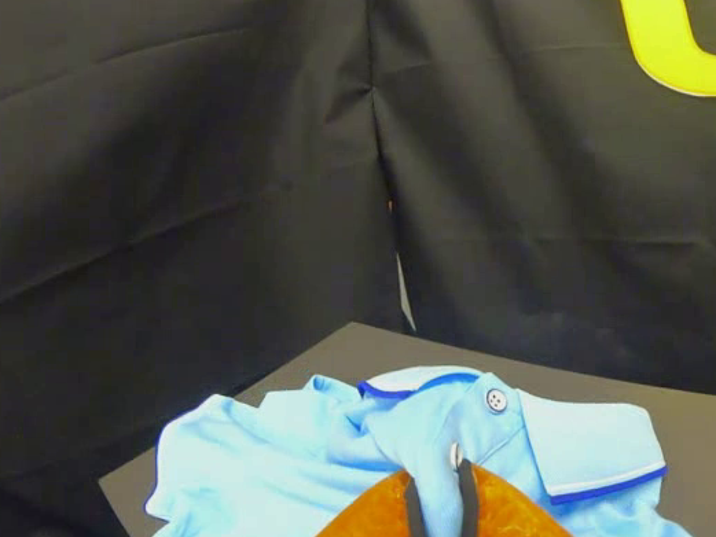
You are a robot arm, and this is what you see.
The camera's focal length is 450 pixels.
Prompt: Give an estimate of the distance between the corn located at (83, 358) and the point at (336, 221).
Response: No corn visible.

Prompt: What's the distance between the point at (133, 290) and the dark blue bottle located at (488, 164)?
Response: No dark blue bottle in this image.

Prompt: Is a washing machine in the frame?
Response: No.

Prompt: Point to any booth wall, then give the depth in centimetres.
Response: (112, 164), 65 cm

